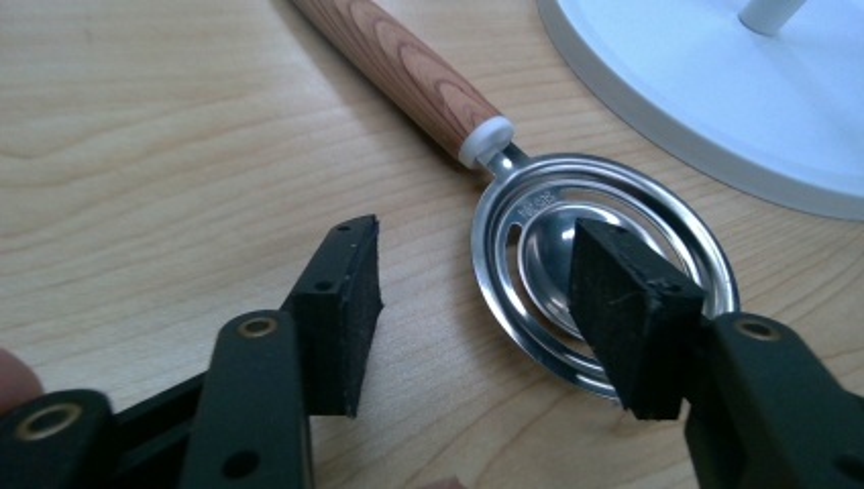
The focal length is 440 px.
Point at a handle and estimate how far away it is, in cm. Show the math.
Location: (398, 62)
Edge pixels: (384, 90), (426, 45)
Apparent size = sqrt((426 - 384)^2 + (90 - 45)^2) = 62 px
Physical size ≈ 1.9 cm
Depth = focal length * physical size / apparent size = 440 * 1.9 / 62 = 13.5 cm
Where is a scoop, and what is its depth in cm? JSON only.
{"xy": [551, 188], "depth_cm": 12.9}
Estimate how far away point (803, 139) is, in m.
0.17
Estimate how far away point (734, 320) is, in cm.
6.5
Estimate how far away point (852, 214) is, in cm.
15.9
